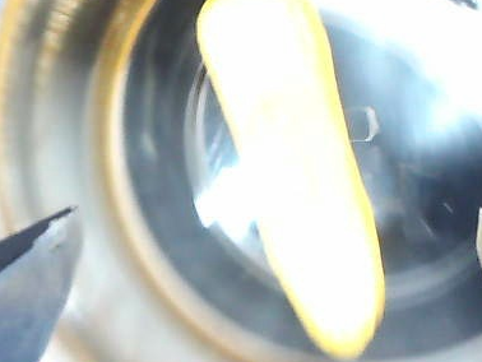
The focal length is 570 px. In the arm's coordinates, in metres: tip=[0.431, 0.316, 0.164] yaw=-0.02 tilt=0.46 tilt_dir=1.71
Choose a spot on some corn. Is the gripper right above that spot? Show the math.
Corn: at (290, 207)
Going straight down, the gripper lands at: (308, 222)
Gap right in the image ≈ -0.006 m
Gap up in the image ≈ 0.004 m
Image right, in the arm's axes = (cos(yaw), sin(yaw)) = (cos(-0.02), sin(-0.02)) = (1.000, -0.020)
Image up, in the arm's axes = (-sin(yaw), cos(yaw)) = (0.020, 1.000)
Move = gap right * image right + gap up * image up = -0.006 * (1.000, -0.020) + 0.004 * (0.020, 1.000) = (-0.006, 0.004) m
Target = tip + move = (0.431, 0.316) + (-0.006, 0.004) = (0.425, 0.320) m
Distance to move = sqrt((-0.006)^2 + 0.004^2) = 0.007 m
Lined up (within 0.02 m)? 0.007 < 0.02, so yes
